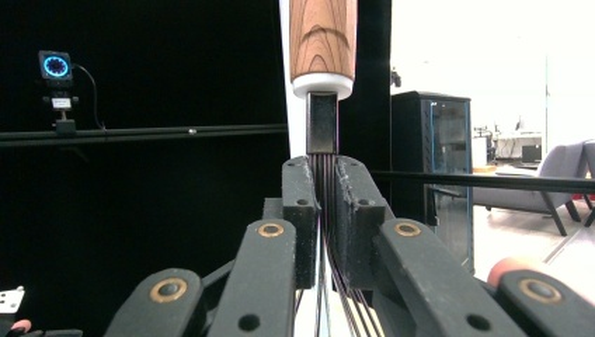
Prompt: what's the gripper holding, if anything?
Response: a wood-handled whisk-like utensil

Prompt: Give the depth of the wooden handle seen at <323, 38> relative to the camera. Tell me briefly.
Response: Approximately 108 mm.

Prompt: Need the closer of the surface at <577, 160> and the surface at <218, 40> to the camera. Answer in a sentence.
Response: The surface at <218, 40> is in front.

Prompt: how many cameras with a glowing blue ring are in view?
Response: just one

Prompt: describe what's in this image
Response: A dark gripper is closed on a wood-handled utensil with thin wires, with a black backdrop on the left and a bright room with a cabinet and grey chairs on the right.

